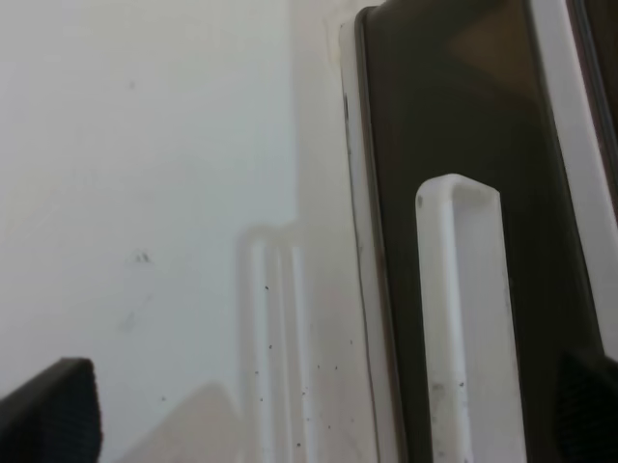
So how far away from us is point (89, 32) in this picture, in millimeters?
approximately 171mm

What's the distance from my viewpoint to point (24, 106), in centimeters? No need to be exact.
approximately 15cm

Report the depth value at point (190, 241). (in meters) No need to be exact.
approximately 0.18m

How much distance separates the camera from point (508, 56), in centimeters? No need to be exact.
approximately 21cm

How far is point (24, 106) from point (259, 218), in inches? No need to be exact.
approximately 3in

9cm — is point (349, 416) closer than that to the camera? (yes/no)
no

